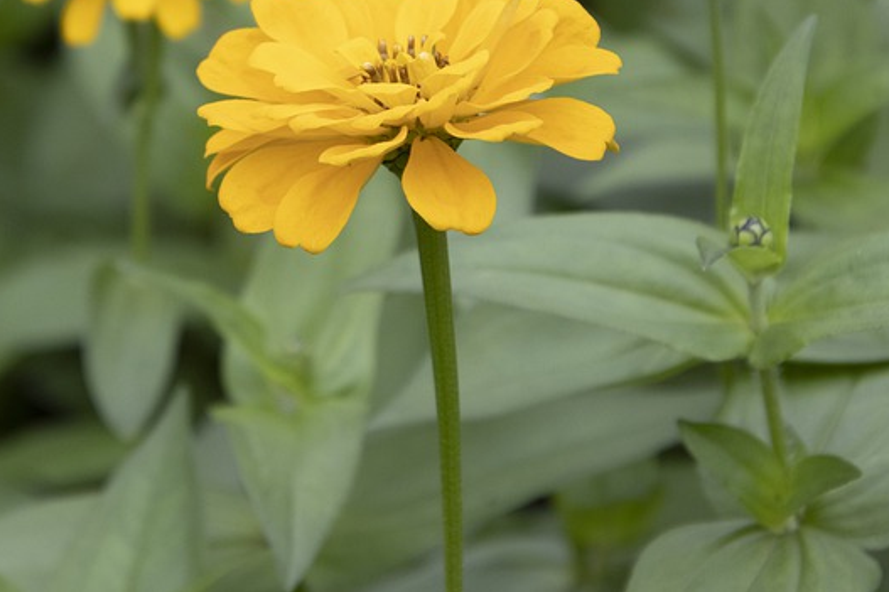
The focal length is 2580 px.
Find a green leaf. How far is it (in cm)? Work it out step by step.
Pixel: (599, 277)
Edges: (356, 280), (744, 297)
Span in the image = sqrt((744 - 356)**2 + (297 - 280)**2) = 388 px
Real span ~ 7.7 cm
Distance from the camera = focal length * real span / span in the image = 2580 * 7.7 / 388 = 51.2 cm
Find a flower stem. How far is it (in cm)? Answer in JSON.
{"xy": [719, 85], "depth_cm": 54.8}
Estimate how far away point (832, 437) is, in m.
0.537
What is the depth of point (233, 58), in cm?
47.0
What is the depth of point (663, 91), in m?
0.647
